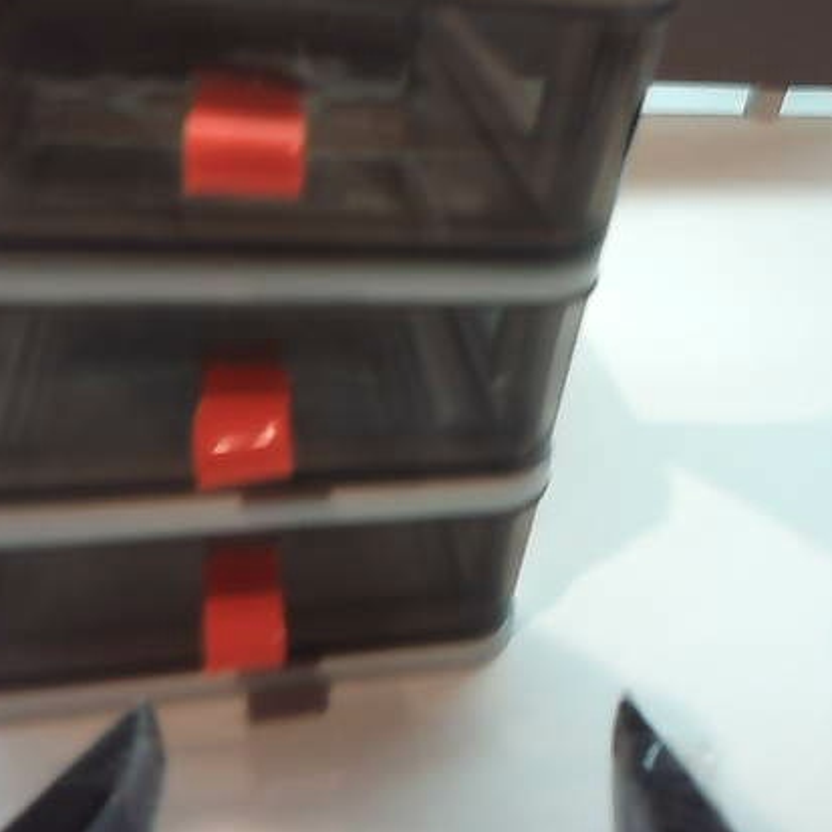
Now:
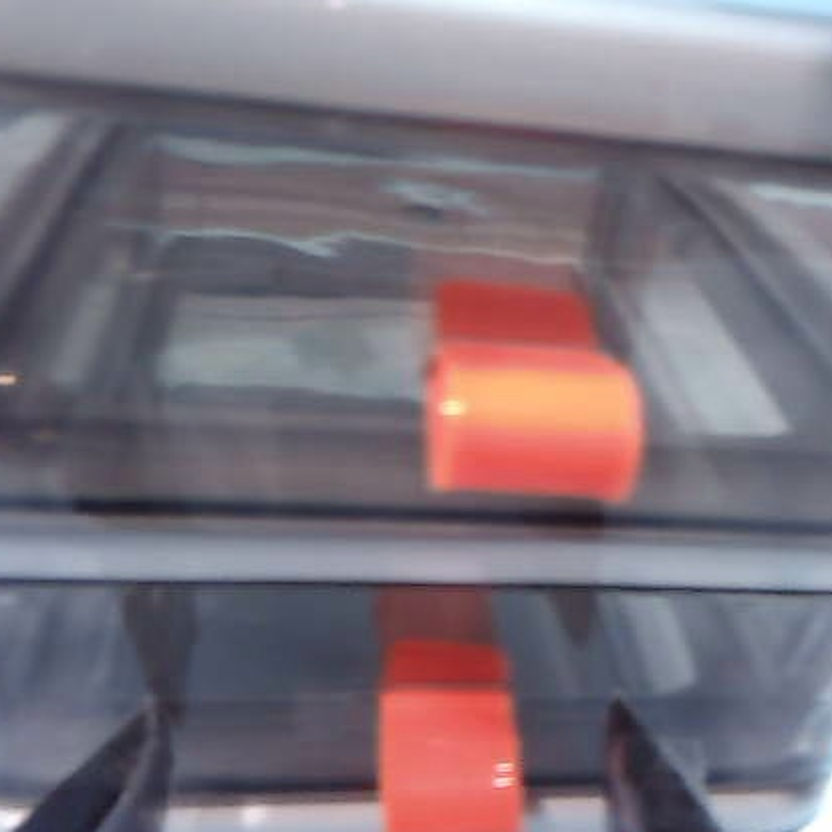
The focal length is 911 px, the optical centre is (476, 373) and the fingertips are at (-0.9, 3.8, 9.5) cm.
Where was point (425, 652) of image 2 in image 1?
[228, 373]
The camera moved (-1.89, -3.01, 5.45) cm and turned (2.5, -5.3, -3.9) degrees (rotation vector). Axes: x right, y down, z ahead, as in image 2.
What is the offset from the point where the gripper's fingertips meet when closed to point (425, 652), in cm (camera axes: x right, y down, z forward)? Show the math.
Same point in image 1: (228, 373)
Lens distortion: small
With the camera's turn undone = (228, 373) rotated by (-2.5, 5.3, 3.9) degrees = (316, 399)
Parallax in y = 399 - 652 = -253 px
Pixels from centre = 399 - 373 = 26 px
Depth = (focal length * move down - pixels from centre * move ahead) / parallax = (911 * (-3.01) - 26 * 5.45) / (-253) = (-2742.11 - 141.7) / (-253) = -2883.81 / (-253) = 11.4 cm
Right of the camera = (x - centre x) * depth / focal length = (425 - 476) * 11.4 / 911 = -0.6 cm
Down from the camera = (y - centre y) * depth / focal length = (652 - 373) * 11.4 / 911 = 3.5 cm
From the fingertips = (right, down, depth) - fingertips = (-0.6, 3.5, 11.4) - (-0.9, 3.8, 9.5) = (0.3, -0.3, 1.9) cm
Would closing now pinch that exact spot? no
